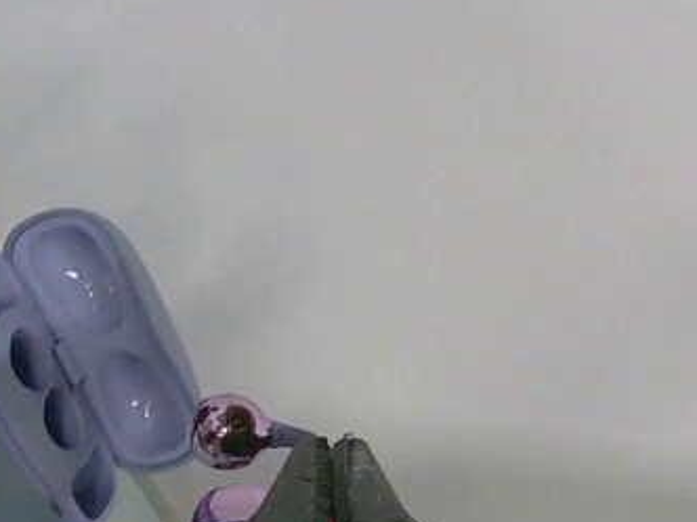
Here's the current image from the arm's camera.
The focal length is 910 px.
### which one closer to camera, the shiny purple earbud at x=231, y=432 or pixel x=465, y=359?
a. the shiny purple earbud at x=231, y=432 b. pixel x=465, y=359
a

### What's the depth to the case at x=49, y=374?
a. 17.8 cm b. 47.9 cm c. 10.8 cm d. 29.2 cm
a

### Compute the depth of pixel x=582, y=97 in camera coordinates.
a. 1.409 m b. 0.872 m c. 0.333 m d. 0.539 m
d

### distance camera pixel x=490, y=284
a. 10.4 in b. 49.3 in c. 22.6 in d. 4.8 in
c

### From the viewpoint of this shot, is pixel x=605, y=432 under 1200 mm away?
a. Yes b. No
a

